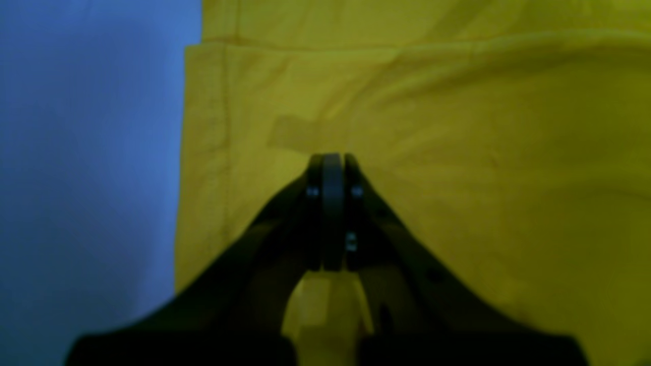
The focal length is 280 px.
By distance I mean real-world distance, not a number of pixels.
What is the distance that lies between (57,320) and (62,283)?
20mm

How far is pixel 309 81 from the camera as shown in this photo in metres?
0.157

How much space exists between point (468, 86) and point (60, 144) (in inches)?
8.89

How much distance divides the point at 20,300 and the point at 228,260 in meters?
0.170

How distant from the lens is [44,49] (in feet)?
0.528

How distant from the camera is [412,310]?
0.206ft

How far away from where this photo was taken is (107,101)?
15.3cm

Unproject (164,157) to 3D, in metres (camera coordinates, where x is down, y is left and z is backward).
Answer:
(-0.015, 0.091, -0.151)

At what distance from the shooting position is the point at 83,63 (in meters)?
0.157

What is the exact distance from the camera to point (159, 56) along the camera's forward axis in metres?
0.154

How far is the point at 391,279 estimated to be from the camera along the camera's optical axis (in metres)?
0.074

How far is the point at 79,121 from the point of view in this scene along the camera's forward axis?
0.153m

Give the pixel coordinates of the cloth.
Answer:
[457, 153]

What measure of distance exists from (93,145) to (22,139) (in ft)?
0.154

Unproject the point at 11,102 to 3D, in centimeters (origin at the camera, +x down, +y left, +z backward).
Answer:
(-5.0, 19.1, -16.0)
